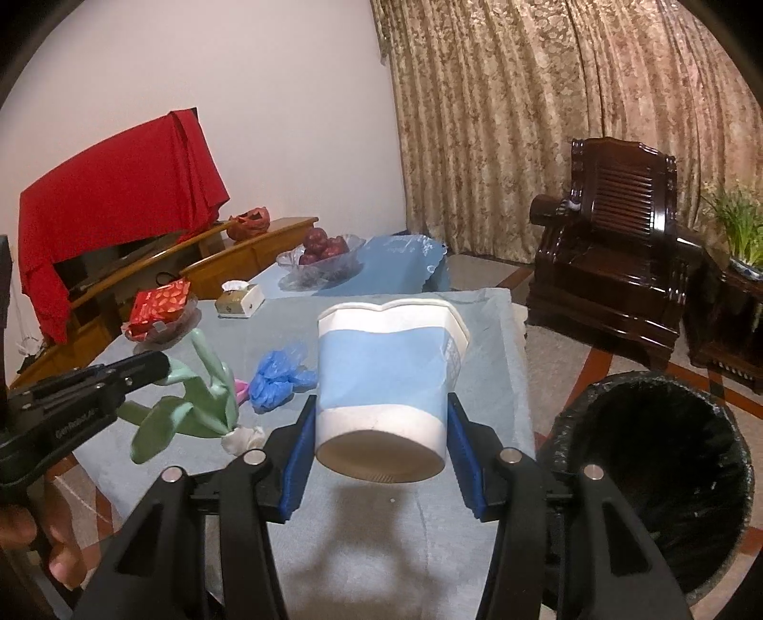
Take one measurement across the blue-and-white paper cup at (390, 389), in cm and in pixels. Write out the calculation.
Real span ~ 4.9 cm
Edges: (318, 388), (448, 391)
Span in the image = sqrt((448 - 318)**2 + (391 - 388)**2) = 130 px
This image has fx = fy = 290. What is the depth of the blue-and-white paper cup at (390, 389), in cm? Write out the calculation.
Distance = focal length * real span / span in the image = 290 * 4.9 / 130 = 10.9 cm
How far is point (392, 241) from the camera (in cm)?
109.3
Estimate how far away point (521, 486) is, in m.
0.06
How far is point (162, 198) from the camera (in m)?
1.03
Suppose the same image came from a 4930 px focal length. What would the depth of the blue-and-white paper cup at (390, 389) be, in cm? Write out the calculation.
Distance = focal length * real span / span in the image = 4930 * 4.9 / 130 = 185.8 cm
